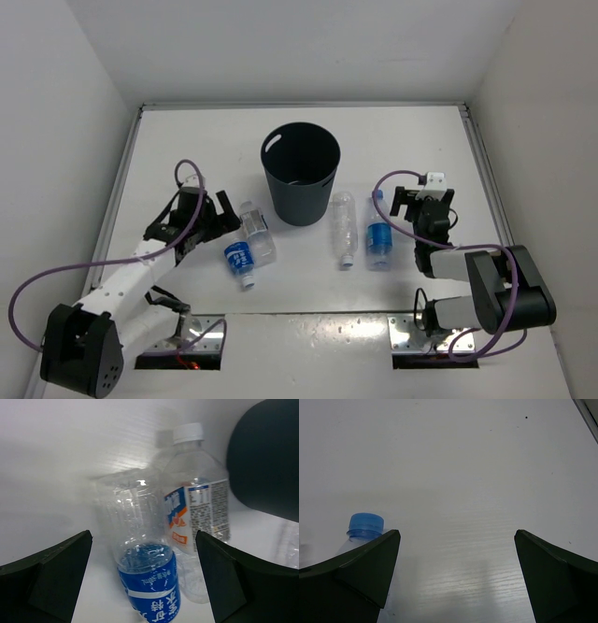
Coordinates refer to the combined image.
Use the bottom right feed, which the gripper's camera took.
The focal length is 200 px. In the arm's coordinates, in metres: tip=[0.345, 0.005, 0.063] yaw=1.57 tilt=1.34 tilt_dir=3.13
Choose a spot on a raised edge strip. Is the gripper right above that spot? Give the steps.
Raised edge strip: at (595, 426)
Going straight down, the gripper lands at: (456, 558)
Error right in the picture: about 0.244 m
Error up in the picture: about 0.228 m
Picture right, in the arm's axes = (cos(yaw), sin(yaw)) = (cos(1.57), sin(1.57)) = (0.001, 1.000)
Picture up, in the arm's axes = (-sin(yaw), cos(yaw)) = (-1.000, 0.001)
Move = error right * picture right + error up * picture up = 0.244 * (0.001, 1.000) + 0.228 * (-1.000, 0.001) = (-0.228, 0.244) m
New position = tip + move = (0.345, 0.005) + (-0.228, 0.244) = (0.117, 0.249) m
Distance to move = sqrt((-0.228)^2 + 0.244^2) = 0.334 m
Lined up (within 0.02 m)? 0.334 >= 0.02, so no
